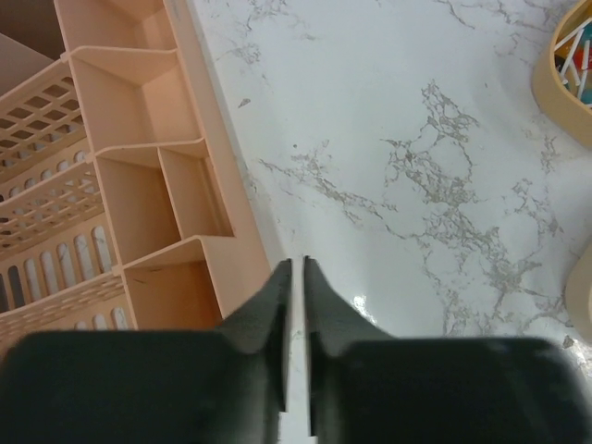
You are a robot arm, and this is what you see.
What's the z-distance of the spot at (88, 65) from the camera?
That's 26.7 centimeters.
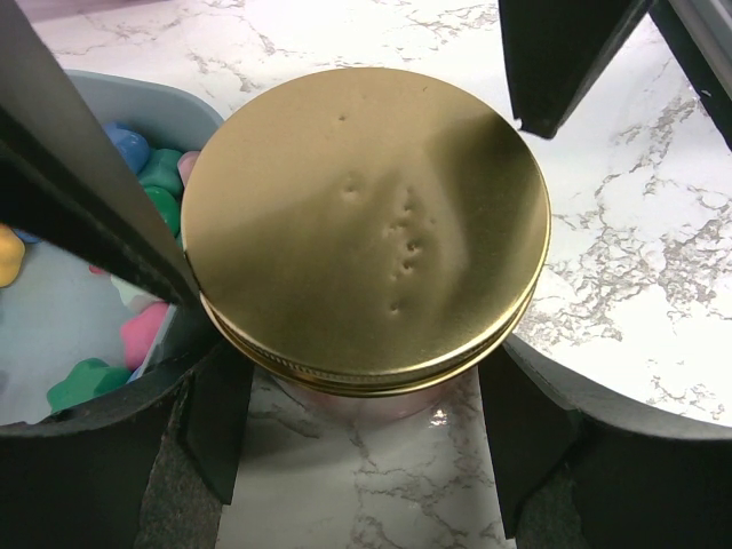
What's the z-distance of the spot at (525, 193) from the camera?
That's 10.1 centimeters.
